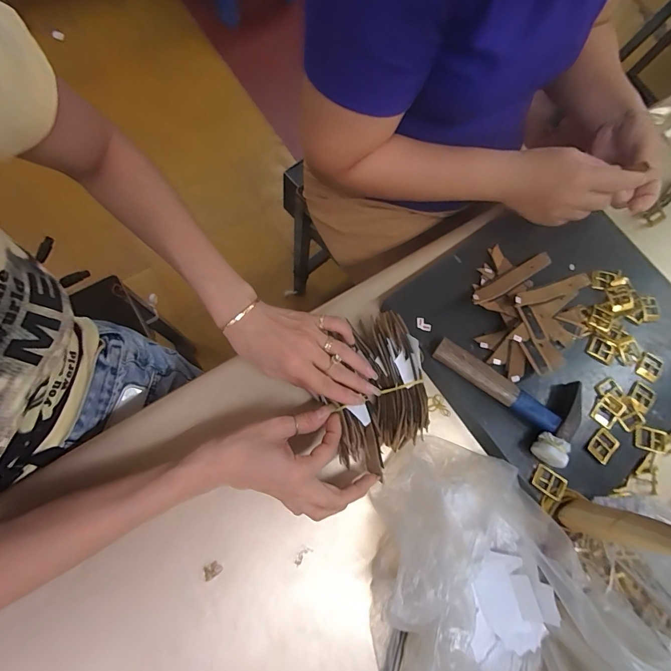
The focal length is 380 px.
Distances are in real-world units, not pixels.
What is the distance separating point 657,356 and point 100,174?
2.037 feet

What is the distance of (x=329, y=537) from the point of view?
38.0cm

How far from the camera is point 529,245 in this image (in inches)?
17.52

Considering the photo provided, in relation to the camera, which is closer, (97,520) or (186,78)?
(97,520)

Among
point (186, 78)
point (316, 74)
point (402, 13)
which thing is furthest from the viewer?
point (186, 78)

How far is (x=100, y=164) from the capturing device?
362 millimetres

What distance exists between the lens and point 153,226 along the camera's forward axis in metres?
0.373

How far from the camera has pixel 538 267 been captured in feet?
1.442

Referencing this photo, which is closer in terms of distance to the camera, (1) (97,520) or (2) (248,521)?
(1) (97,520)

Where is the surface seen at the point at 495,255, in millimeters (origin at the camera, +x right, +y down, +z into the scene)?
(188, -94, 448)

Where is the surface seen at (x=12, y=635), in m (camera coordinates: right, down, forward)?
(-0.284, 0.264, 0.335)

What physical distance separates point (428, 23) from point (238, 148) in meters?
1.147

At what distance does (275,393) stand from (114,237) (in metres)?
1.018

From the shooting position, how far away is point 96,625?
342mm

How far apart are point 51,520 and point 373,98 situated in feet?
1.501

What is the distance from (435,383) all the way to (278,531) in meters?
0.223

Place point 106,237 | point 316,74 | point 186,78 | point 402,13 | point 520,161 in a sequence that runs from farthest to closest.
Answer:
point 186,78
point 106,237
point 520,161
point 316,74
point 402,13

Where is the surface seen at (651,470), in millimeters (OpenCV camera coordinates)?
(339, 145, 410)

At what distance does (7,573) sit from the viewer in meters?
0.276

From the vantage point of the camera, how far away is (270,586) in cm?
36.6

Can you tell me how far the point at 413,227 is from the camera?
0.565 m

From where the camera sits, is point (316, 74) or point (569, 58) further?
point (569, 58)

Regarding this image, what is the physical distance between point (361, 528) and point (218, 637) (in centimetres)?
16.4
